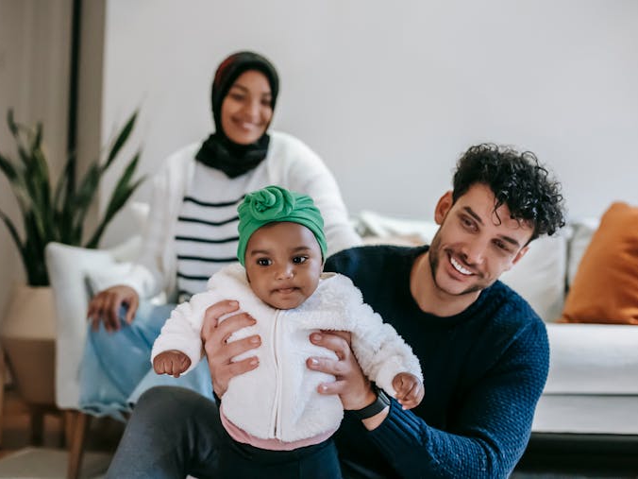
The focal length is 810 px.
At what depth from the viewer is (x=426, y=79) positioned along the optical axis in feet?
11.7

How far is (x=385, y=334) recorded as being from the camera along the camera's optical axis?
1.25 m

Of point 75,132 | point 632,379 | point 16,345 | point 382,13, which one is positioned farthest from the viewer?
point 75,132

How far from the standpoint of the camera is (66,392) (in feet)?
8.25

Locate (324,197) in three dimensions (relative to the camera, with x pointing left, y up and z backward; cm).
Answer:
(-2, 12, -237)

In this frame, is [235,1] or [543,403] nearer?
[543,403]

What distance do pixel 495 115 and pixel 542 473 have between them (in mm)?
1680

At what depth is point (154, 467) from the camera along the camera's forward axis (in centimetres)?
136

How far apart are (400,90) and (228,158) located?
1345mm

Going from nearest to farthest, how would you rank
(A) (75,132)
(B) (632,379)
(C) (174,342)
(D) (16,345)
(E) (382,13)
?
1. (C) (174,342)
2. (B) (632,379)
3. (D) (16,345)
4. (E) (382,13)
5. (A) (75,132)

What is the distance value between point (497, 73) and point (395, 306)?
2.31 meters

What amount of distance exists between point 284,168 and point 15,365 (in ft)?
4.42

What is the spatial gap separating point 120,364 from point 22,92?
2.24 m

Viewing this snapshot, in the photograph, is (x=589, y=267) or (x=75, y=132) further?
(x=75, y=132)

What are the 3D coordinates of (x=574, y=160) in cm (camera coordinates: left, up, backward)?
(-113, 35, -356)

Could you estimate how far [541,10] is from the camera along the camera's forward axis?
3546 mm

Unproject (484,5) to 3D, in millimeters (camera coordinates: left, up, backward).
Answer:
(-731, 1033, -3556)

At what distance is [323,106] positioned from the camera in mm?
3603

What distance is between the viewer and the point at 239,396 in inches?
47.7

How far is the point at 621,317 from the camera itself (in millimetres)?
2639

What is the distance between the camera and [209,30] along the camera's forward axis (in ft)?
11.8

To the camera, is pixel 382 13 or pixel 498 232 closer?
pixel 498 232

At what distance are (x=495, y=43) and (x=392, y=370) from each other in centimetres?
269
